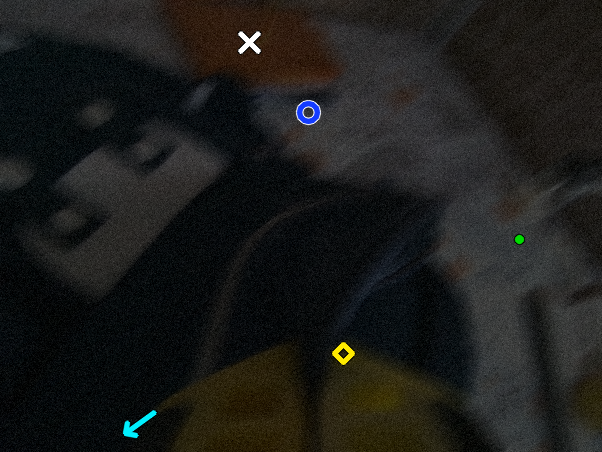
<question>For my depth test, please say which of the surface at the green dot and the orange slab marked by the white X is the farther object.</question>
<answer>surface at the green dot</answer>
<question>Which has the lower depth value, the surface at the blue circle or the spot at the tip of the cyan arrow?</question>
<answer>spot at the tip of the cyan arrow</answer>
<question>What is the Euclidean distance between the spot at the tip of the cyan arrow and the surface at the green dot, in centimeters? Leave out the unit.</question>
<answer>55.4</answer>
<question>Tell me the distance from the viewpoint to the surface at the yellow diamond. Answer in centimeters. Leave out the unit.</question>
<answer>8.3</answer>
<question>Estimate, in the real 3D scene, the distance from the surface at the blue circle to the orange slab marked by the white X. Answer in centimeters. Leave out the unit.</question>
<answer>11.0</answer>
